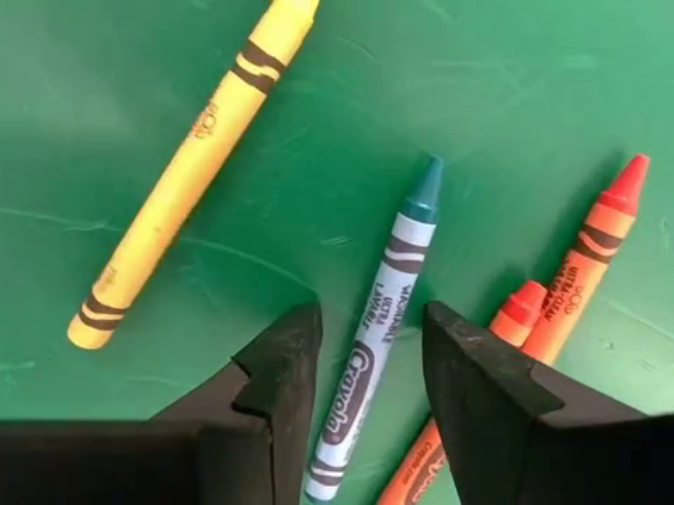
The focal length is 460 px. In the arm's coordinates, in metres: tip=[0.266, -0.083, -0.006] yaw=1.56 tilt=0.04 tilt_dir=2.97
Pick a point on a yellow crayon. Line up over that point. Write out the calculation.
Yellow crayon: pixel (191, 167)
Spot straight below the gripper: (376, 327)
Offset right in the picture: about -0.037 m
Offset up in the picture: about 0.040 m
Picture right, in the arm's axes = (cos(yaw), sin(yaw)) = (cos(1.56), sin(1.56)) = (0.011, 1.000)
Picture up, in the arm's axes = (-sin(yaw), cos(yaw)) = (-1.000, 0.011)
Move = offset right * picture right + offset up * picture up = -0.037 * (0.011, 1.000) + 0.040 * (-1.000, 0.011) = (-0.040, -0.037) m
Goal = tip + move = (0.266, -0.083) + (-0.040, -0.037) = (0.226, -0.120) m
Length of the move = sqrt((-0.040)^2 + (-0.037)^2) = 0.054 m
Lined up before the move (within 0.02 m)? 0.054 >= 0.02, so no
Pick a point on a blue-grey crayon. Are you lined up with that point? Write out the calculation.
Blue-grey crayon: pixel (389, 286)
Spot straight below the gripper: (376, 327)
Offset right in the picture: about 0.003 m
Offset up in the picture: about 0.011 m
Picture right, in the arm's axes = (cos(yaw), sin(yaw)) = (cos(1.56), sin(1.56)) = (0.011, 1.000)
Picture up, in the arm's axes = (-sin(yaw), cos(yaw)) = (-1.000, 0.011)
Move = offset right * picture right + offset up * picture up = 0.003 * (0.011, 1.000) + 0.011 * (-1.000, 0.011) = (-0.011, 0.003) m
Goal = tip + move = (0.266, -0.083) + (-0.011, 0.003) = (0.255, -0.080) m
Length of the move = sqrt((-0.011)^2 + 0.003^2) = 0.011 m
Lined up (within 0.02 m)? 0.011 < 0.02, so yes
